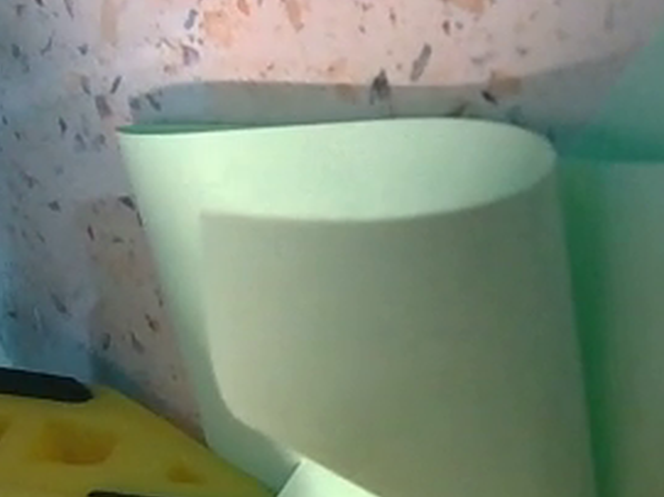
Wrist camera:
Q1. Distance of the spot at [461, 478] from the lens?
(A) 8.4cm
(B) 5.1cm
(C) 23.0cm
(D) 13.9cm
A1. A

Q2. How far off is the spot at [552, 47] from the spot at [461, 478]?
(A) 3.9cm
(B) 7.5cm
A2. A

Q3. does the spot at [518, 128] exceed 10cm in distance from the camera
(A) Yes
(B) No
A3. B

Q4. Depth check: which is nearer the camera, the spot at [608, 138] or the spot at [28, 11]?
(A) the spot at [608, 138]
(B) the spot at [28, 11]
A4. A

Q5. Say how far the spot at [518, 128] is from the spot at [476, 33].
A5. 0.8cm.

